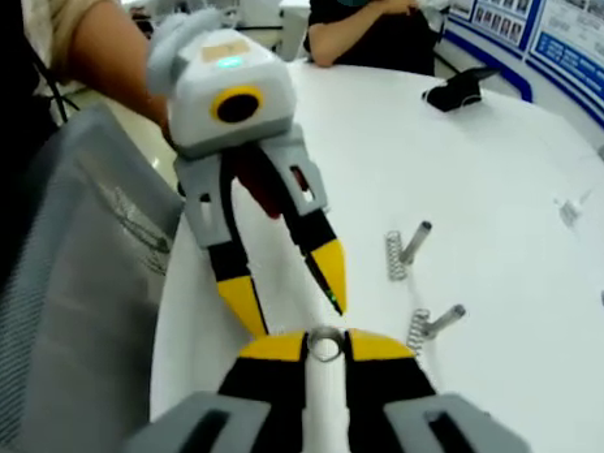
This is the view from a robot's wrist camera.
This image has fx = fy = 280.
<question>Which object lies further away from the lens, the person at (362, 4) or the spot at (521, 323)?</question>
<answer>The person at (362, 4) is farther.</answer>
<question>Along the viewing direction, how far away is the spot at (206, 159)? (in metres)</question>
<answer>I'd say 0.164 metres.</answer>
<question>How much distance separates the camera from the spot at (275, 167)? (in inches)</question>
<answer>Approximately 6.8 inches.</answer>
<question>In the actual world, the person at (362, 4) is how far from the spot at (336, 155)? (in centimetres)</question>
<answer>Close to 51.4 centimetres.</answer>
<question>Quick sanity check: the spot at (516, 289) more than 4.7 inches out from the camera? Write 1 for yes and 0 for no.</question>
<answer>1</answer>
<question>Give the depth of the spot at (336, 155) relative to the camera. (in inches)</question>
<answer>It's 14.6 inches away.</answer>
